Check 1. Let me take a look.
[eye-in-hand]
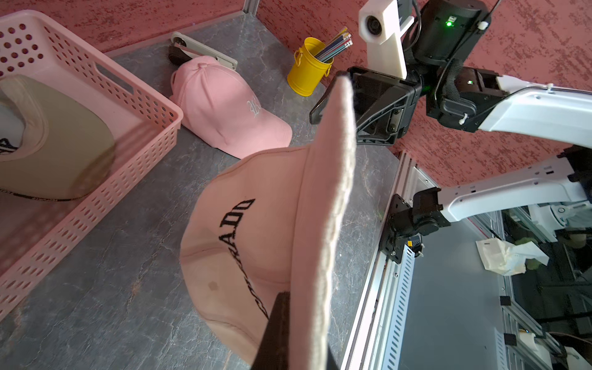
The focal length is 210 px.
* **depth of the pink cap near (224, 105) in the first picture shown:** 393 mm
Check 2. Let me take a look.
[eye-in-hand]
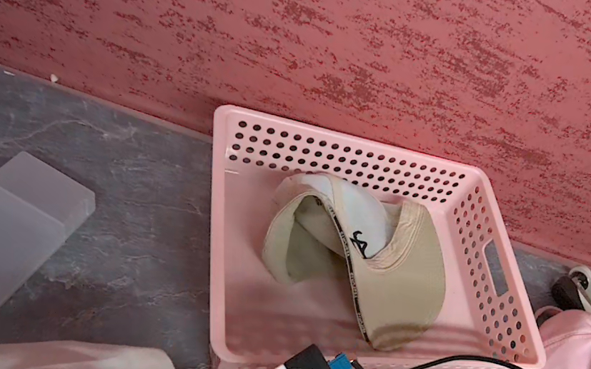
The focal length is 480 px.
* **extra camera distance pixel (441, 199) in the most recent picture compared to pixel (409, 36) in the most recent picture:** 128 mm
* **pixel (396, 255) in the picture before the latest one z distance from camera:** 546 mm
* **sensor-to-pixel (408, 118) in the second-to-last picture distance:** 260 mm
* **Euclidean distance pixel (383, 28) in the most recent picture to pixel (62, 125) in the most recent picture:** 331 mm
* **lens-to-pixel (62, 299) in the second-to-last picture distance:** 267 mm
